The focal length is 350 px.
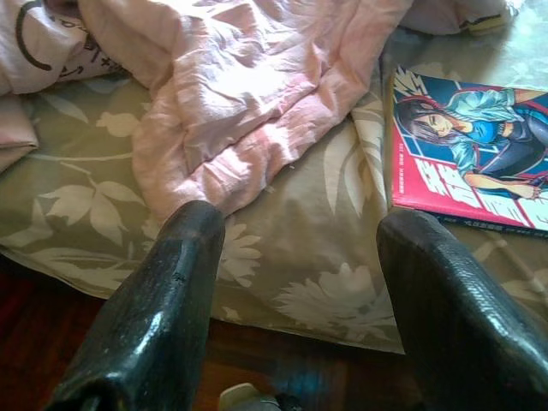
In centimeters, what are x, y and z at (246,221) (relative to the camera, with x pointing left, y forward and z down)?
(2.6, 29.1, 1.0)

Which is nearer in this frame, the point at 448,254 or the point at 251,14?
the point at 448,254

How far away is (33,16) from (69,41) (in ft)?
0.084

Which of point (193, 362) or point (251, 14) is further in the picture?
point (251, 14)

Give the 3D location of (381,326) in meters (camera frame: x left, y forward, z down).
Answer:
(-0.111, 0.368, 0.124)

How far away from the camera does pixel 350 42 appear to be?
0.305m

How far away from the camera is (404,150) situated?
298 mm

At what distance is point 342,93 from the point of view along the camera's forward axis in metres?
0.306

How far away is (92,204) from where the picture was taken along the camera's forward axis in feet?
0.970

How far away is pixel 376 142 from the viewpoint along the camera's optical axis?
11.66 inches

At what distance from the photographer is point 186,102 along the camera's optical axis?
9.85 inches

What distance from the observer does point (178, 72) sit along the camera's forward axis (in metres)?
0.251

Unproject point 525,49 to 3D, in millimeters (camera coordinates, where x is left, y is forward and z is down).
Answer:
(-283, 391, -183)

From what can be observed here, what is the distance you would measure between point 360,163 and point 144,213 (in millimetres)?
188

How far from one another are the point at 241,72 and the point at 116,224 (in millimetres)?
169

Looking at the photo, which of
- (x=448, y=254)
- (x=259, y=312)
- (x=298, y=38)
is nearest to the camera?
(x=448, y=254)

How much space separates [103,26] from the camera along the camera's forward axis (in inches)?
10.79

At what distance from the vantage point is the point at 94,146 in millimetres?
294

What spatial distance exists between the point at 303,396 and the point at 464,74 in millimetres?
553

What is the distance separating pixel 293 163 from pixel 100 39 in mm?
191

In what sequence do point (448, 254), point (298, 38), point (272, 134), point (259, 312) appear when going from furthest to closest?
point (259, 312) > point (298, 38) > point (272, 134) > point (448, 254)

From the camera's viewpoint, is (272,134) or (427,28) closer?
(272,134)

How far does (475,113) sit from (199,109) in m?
0.255
